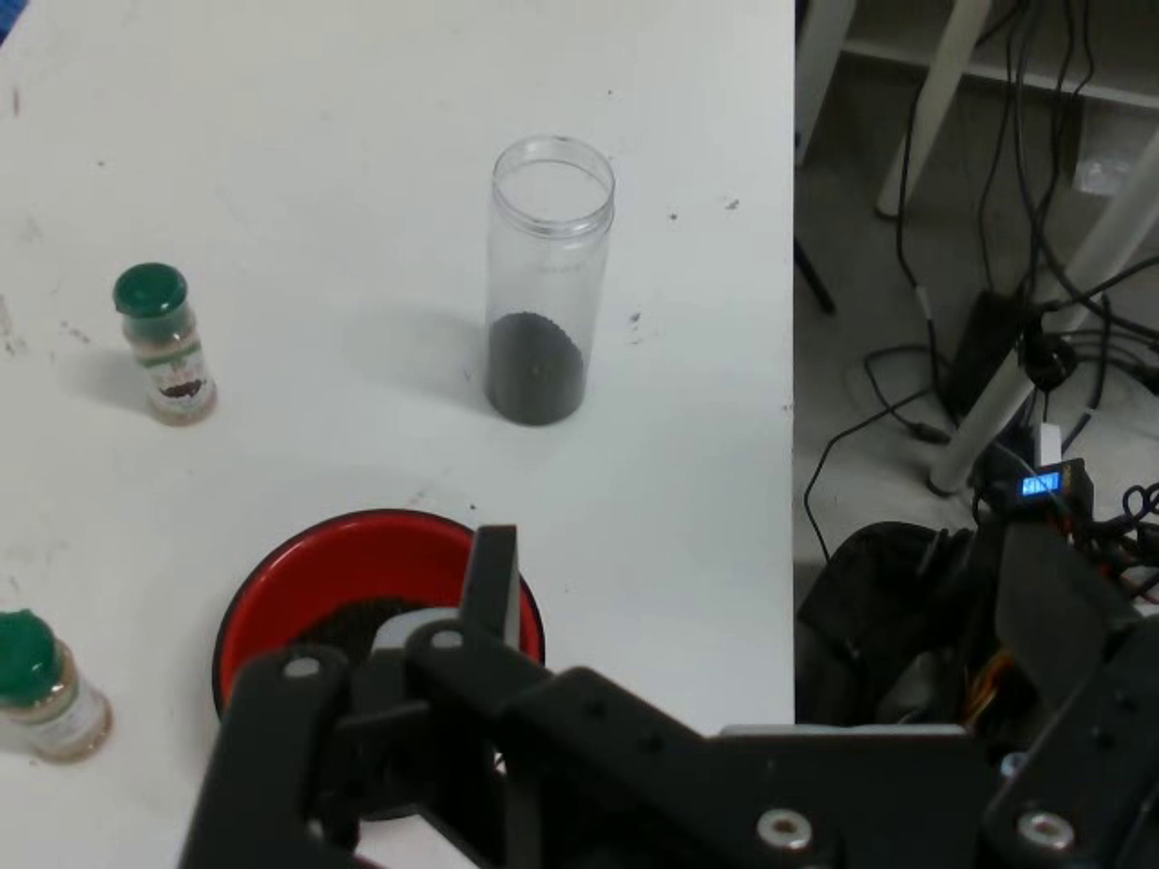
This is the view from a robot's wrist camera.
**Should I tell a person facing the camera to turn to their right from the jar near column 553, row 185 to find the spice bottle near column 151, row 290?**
yes

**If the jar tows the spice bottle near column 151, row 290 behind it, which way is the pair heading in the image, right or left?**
right

